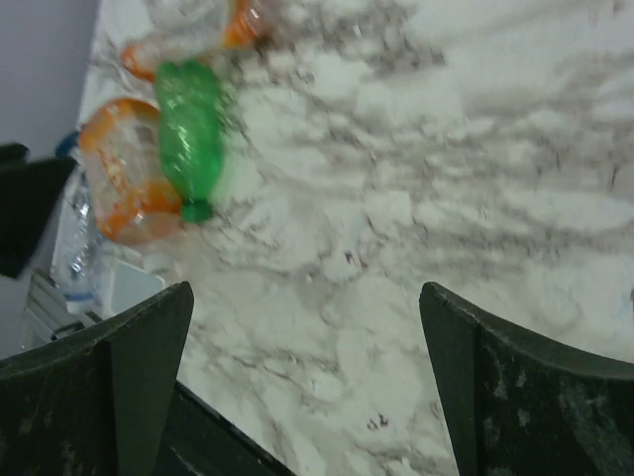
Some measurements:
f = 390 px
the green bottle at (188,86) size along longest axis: 0.16 meters
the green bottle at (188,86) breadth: 0.06 meters
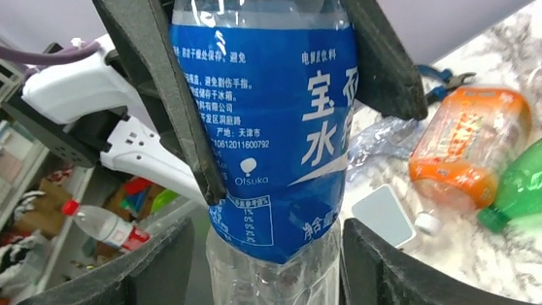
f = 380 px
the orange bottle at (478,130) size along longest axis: 0.16 meters
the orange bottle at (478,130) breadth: 0.11 meters
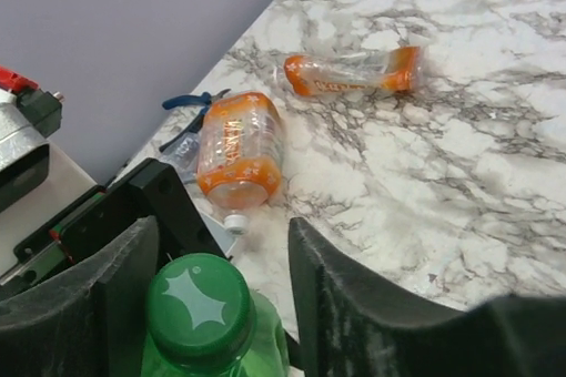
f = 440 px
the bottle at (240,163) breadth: 0.11 meters
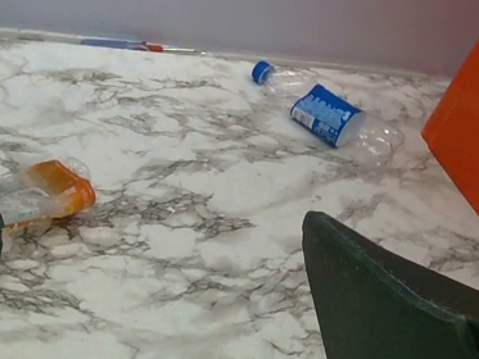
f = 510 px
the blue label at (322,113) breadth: 0.07 meters
